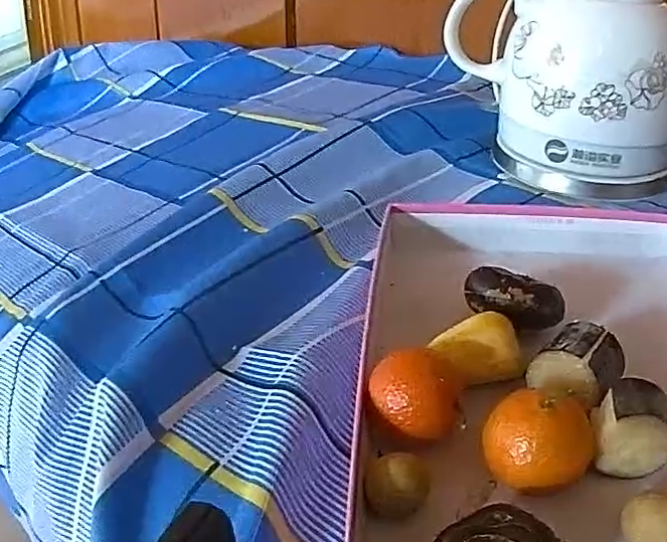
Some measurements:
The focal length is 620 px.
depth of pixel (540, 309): 27.1 cm.
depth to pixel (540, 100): 41.6 cm.
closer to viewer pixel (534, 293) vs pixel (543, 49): Pixel (534, 293).
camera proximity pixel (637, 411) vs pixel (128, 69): Pixel (637, 411).
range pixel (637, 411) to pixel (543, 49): 29.4 cm.
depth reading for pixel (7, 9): 272.8 cm.
